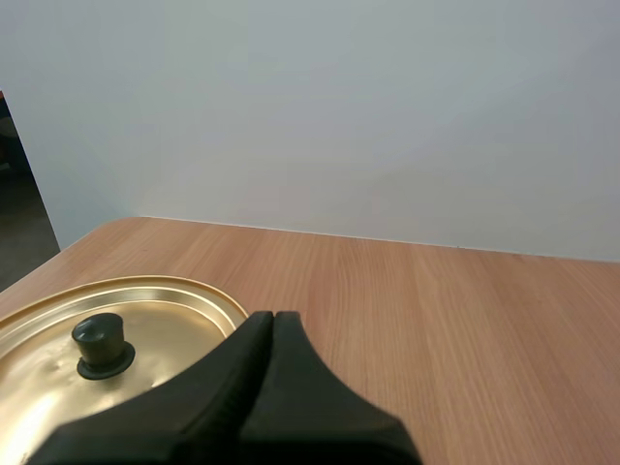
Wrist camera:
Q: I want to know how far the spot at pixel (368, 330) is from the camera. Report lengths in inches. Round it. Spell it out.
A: Thirteen inches
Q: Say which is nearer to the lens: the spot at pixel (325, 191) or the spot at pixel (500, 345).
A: The spot at pixel (500, 345)
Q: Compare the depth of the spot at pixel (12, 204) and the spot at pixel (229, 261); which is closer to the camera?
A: The spot at pixel (229, 261)
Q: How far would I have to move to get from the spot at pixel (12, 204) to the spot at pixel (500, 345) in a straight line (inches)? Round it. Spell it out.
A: One hundred one inches
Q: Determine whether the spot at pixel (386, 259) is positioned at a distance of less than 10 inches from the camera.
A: No
